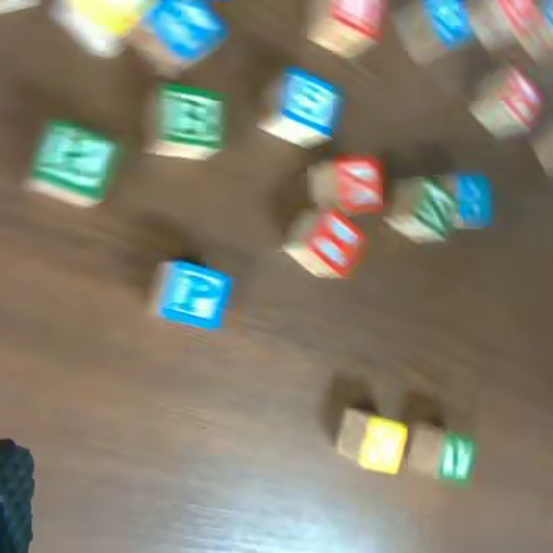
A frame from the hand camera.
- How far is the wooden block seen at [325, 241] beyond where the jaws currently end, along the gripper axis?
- Around 21.2 cm forward.
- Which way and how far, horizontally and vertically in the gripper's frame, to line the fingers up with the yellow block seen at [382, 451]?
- It's 6.3 cm right and 16.4 cm down.
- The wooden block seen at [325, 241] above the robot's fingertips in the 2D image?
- Yes.
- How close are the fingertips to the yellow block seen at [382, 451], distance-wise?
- 24.6 cm from the fingertips.
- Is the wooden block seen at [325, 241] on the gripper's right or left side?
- Looks like right.
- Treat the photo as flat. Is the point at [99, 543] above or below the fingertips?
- The point at [99, 543] appears below the fingertips in the photo.
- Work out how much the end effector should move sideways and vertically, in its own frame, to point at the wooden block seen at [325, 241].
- Shift 2.6 cm right and 3.8 cm down.
